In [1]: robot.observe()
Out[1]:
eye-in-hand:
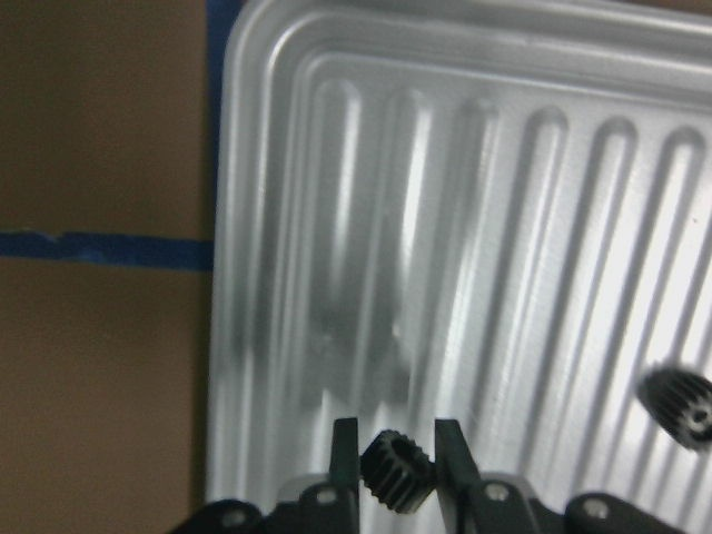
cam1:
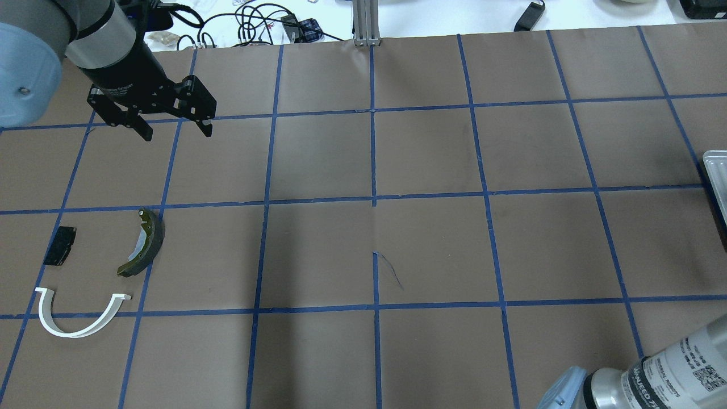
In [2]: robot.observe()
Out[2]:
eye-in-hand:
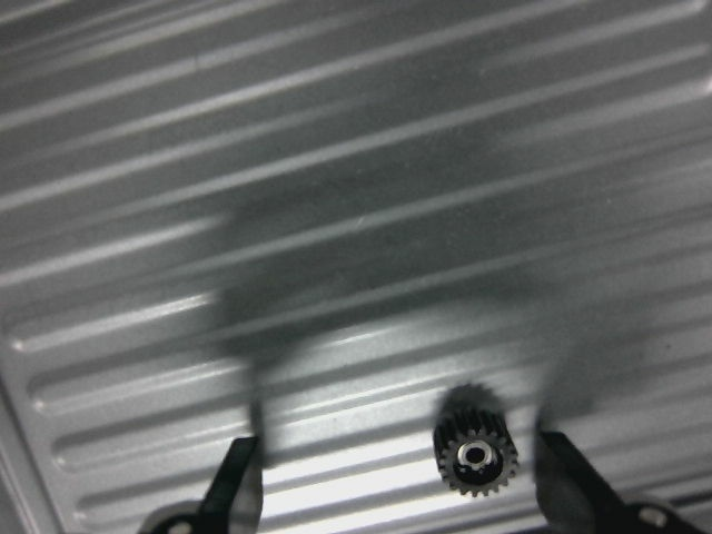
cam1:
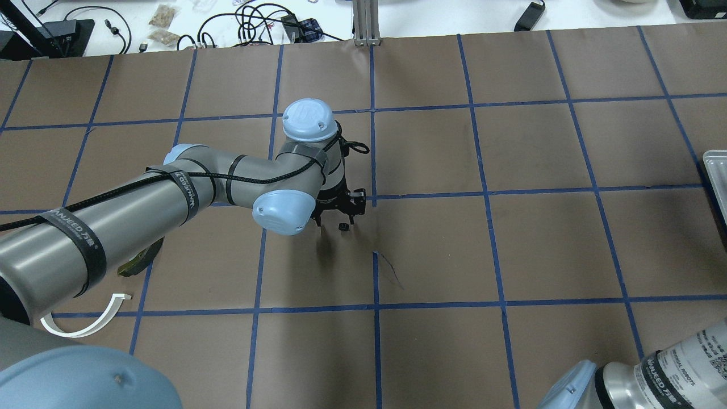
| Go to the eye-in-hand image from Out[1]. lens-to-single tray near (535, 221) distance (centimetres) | 15.5 |
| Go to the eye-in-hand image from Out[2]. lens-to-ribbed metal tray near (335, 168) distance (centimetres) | 13.7 |
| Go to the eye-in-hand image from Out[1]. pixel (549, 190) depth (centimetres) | 15.3 |
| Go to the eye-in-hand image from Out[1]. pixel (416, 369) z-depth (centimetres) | 16.9 |
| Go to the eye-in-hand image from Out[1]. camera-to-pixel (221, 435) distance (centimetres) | 17.4 |
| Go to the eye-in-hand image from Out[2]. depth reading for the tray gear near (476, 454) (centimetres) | 14.1 |
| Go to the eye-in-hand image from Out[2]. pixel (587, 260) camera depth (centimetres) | 13.8 |
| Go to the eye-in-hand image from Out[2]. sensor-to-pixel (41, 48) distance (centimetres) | 13.4 |
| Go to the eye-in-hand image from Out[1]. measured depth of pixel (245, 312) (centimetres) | 16.3 |
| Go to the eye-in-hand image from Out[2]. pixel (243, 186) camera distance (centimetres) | 13.8 |
